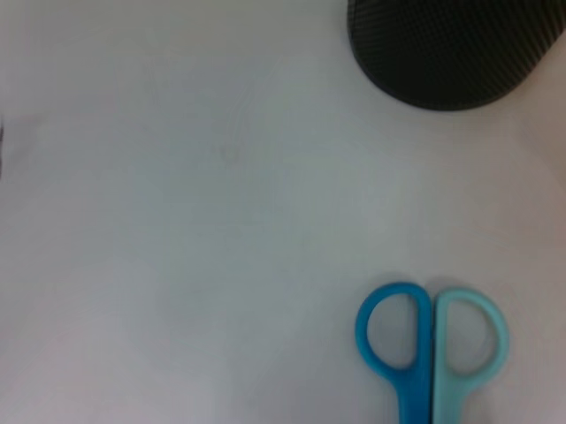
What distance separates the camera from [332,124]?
0.21 m

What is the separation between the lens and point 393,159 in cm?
20.8

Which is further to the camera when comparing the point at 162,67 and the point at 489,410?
the point at 162,67

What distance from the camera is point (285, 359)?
19.5cm

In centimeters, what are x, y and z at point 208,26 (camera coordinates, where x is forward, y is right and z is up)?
(22.5, -3.4, 7.8)

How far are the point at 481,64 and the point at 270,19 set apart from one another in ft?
0.30

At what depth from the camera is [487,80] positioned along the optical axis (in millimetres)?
189

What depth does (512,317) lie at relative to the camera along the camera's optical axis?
0.19 metres

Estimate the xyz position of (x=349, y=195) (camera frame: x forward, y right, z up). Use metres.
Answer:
(0.206, 0.023, 0.007)

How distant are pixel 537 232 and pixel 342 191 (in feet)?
0.24

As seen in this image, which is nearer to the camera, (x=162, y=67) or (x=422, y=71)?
(x=422, y=71)

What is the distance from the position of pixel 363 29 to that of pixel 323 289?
9.6 centimetres

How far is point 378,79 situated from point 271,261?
8.2cm

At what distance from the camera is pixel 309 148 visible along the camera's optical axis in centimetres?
21.1

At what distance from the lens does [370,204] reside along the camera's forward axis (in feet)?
0.67

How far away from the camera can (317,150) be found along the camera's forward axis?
0.21 m

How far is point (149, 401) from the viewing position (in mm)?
196

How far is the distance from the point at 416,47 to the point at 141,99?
0.11m

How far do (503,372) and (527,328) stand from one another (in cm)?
1.8

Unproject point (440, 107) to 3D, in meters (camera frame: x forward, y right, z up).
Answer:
(0.206, 0.058, 0.041)
